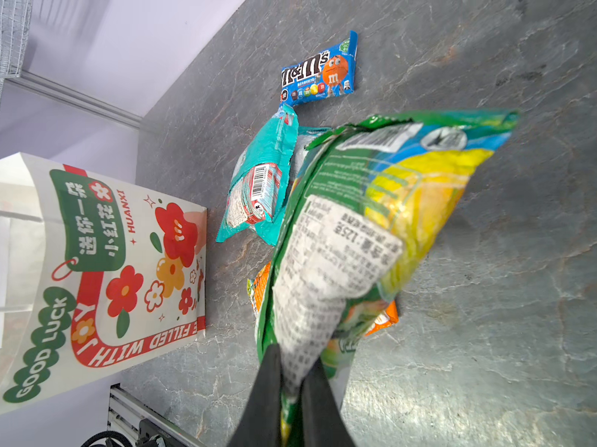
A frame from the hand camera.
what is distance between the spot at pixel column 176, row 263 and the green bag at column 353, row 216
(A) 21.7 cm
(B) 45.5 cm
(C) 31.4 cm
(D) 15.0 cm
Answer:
C
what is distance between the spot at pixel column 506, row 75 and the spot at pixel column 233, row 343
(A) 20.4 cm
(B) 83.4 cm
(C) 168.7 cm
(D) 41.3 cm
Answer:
D
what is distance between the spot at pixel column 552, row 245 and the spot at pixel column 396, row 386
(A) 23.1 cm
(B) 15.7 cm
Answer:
B
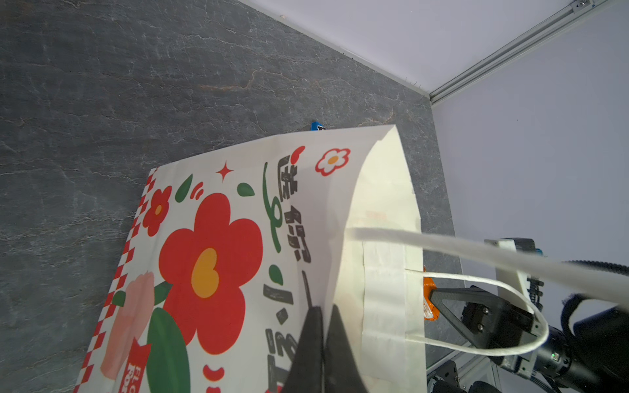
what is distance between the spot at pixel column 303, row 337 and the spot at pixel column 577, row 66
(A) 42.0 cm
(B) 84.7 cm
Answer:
B
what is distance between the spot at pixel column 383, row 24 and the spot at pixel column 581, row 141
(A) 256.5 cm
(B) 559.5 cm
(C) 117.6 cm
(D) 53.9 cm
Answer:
D
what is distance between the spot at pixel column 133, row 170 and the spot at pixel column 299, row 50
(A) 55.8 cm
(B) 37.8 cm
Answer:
B
